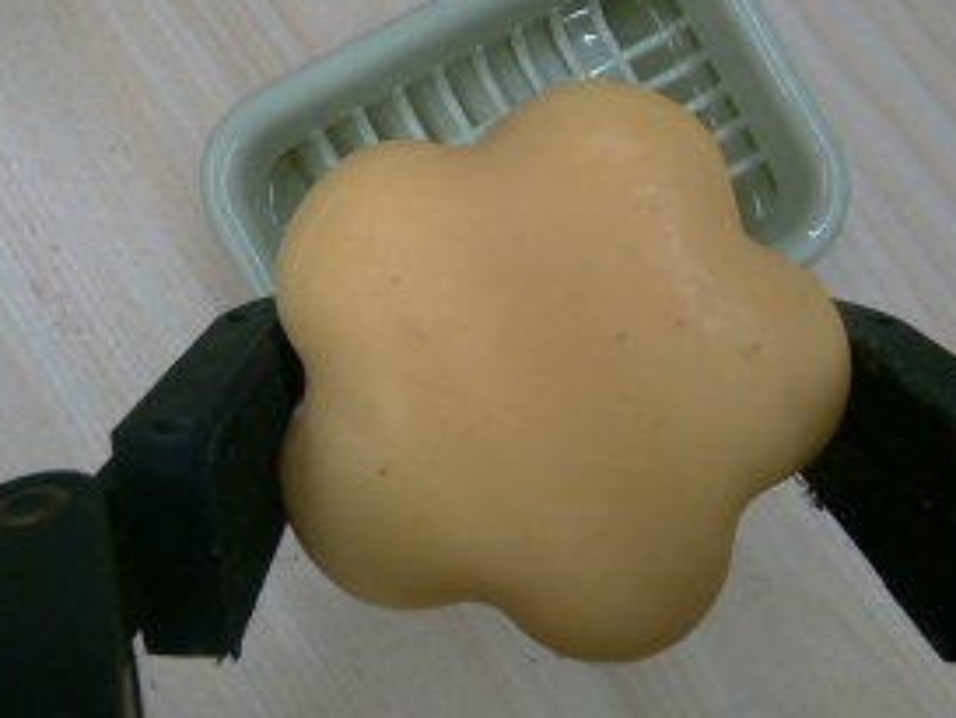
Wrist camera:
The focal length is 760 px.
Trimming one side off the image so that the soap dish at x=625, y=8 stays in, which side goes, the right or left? left
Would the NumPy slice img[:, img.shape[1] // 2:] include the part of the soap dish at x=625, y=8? yes
